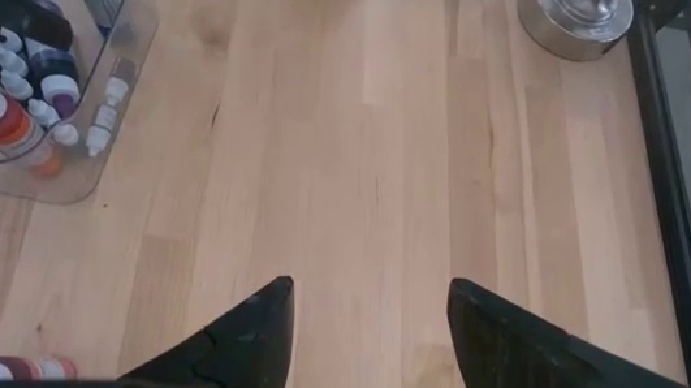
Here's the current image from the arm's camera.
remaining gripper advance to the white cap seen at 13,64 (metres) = 0.282
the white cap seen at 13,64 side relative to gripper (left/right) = left
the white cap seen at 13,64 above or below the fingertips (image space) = above
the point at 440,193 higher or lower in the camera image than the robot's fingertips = higher
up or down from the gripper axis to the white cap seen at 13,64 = up
